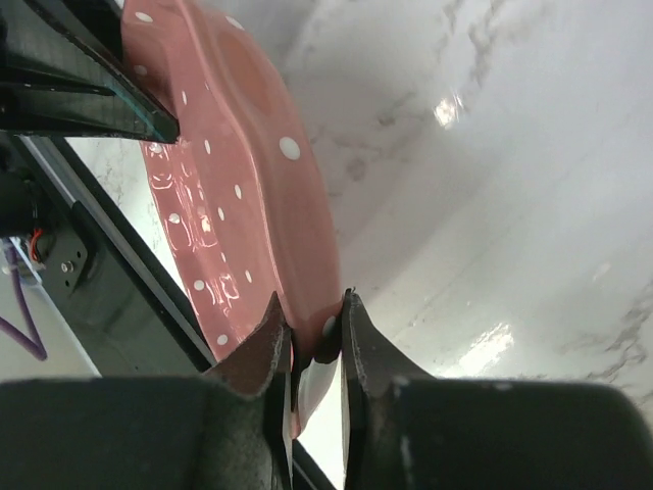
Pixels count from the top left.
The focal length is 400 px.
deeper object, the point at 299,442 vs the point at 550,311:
point at 299,442
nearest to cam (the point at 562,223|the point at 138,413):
point at 138,413
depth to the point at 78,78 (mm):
177
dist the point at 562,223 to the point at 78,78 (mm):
226
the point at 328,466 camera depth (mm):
266
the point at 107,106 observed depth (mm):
189
